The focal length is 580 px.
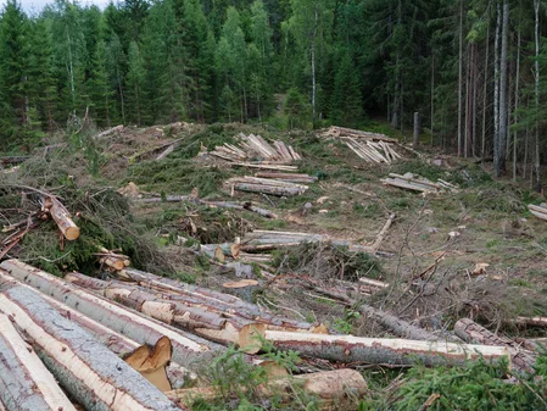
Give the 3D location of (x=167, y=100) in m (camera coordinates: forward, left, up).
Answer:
(39.46, 7.14, 7.07)

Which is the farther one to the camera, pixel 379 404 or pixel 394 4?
pixel 394 4

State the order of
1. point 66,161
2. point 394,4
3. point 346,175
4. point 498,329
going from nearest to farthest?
point 498,329 < point 66,161 < point 346,175 < point 394,4

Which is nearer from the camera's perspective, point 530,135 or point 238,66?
point 530,135

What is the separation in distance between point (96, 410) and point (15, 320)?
1679mm

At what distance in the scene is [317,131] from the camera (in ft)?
102

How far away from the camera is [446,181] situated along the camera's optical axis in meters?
21.8

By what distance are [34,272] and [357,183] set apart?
15.5m

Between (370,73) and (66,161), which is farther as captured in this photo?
(370,73)

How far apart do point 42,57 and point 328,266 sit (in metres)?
31.4

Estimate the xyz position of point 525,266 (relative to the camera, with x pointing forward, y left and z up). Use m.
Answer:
(11.60, -5.07, -1.22)

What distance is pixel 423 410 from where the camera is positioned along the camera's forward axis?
3.06 meters

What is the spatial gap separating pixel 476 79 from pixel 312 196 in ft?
43.1

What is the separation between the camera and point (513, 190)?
19.2 m

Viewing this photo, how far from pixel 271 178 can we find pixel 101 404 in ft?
60.0

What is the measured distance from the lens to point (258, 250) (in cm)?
1241

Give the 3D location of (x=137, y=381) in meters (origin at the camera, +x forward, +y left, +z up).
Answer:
(3.50, 0.80, -1.04)

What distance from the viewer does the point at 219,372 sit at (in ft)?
12.1

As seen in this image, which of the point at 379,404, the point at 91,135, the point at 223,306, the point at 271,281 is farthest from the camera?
the point at 91,135

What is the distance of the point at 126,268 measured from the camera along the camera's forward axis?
8.24 metres

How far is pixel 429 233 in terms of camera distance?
15420 millimetres

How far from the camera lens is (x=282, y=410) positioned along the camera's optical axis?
141 inches

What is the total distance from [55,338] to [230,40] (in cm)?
4390
